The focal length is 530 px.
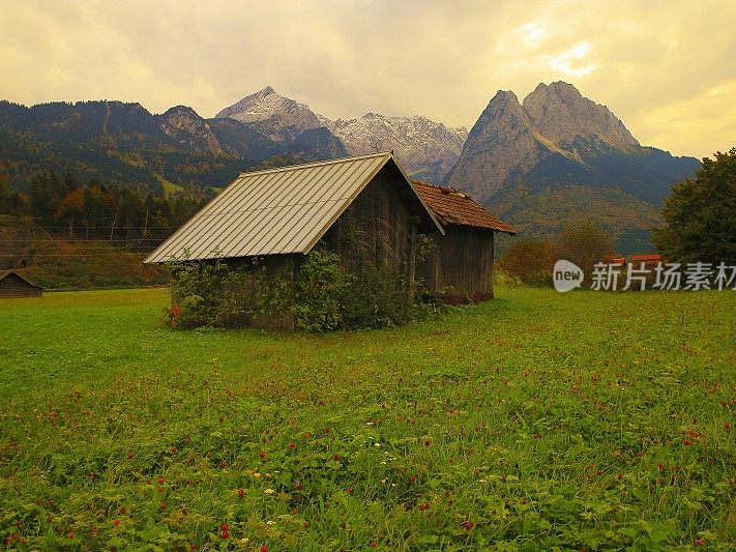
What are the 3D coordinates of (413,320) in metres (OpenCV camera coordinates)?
(1.67, 1.62, 19.37)

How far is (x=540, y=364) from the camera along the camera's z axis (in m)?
9.52

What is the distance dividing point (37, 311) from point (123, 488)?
25.5 metres

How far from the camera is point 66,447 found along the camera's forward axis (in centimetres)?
575

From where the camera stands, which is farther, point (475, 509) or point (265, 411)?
point (265, 411)

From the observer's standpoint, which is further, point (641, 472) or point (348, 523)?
point (641, 472)

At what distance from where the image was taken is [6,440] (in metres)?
6.02

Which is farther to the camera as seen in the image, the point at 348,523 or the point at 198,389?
the point at 198,389

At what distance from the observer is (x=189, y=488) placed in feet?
15.5

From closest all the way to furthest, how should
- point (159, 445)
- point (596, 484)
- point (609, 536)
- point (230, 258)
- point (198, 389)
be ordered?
point (609, 536), point (596, 484), point (159, 445), point (198, 389), point (230, 258)

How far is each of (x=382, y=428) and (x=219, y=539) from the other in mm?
2527

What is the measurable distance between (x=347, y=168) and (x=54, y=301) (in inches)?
1147

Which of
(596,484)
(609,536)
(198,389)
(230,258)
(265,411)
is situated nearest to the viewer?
(609,536)

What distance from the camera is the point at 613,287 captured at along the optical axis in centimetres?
3939

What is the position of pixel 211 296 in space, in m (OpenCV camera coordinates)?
(-5.33, 0.70, 18.10)

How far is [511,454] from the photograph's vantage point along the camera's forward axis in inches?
209

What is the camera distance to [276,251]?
51.5ft

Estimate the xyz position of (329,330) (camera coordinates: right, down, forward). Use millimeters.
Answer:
(-1193, 1709, 16533)

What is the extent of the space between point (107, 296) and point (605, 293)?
1498 inches

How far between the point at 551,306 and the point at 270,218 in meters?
13.7

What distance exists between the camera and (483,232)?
29087 millimetres

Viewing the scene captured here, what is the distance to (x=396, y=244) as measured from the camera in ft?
65.1

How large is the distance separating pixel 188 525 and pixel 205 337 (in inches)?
470
